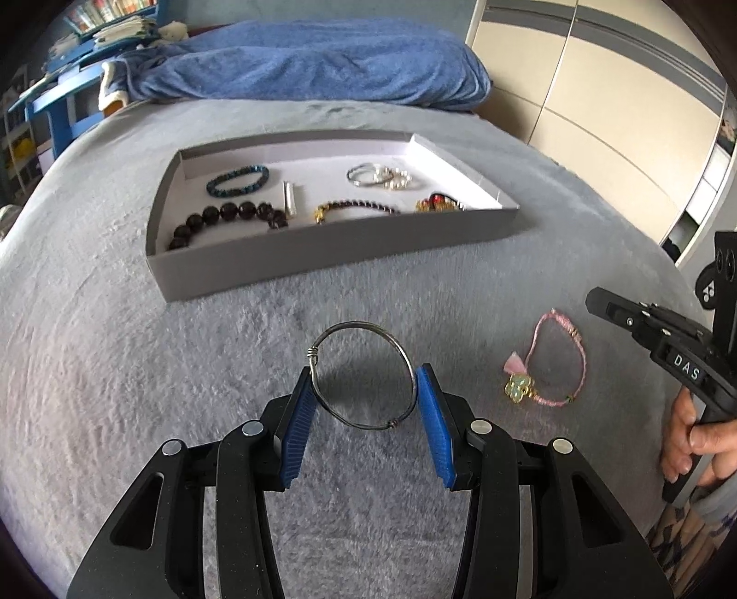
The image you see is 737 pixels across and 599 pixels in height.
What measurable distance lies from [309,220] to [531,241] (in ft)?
0.75

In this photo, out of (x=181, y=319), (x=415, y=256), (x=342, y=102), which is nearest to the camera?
(x=181, y=319)

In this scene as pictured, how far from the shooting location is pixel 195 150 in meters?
0.22

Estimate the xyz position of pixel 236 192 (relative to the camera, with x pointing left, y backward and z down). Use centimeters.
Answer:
(11.8, -22.0, -10.0)

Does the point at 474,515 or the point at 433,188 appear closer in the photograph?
the point at 474,515

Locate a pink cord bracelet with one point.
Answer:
(583, 364)

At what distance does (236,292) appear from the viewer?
15.4 cm

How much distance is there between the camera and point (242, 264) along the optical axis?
5.68 inches

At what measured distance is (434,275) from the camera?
0.19 meters

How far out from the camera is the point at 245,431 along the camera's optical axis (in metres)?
0.07

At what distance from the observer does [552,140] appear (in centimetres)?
106.7

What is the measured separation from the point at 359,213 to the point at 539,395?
0.625 feet

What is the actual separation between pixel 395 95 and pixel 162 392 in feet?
3.25

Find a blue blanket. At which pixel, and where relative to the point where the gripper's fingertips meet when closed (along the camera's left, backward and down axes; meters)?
(313, 65), offset (0.173, -0.515, -0.787)

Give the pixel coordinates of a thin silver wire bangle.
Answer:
(355,325)

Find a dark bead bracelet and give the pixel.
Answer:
(221, 219)

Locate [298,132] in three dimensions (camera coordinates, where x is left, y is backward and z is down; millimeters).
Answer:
(78, -266, -190)

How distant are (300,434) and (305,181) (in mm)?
239

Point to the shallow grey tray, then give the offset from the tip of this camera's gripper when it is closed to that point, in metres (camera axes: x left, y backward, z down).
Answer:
(323, 249), offset (0.027, -0.034, -0.067)

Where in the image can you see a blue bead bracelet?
(237, 180)

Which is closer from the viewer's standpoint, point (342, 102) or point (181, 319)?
point (181, 319)

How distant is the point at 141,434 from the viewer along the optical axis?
0.293 feet

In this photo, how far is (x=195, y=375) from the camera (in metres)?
0.12
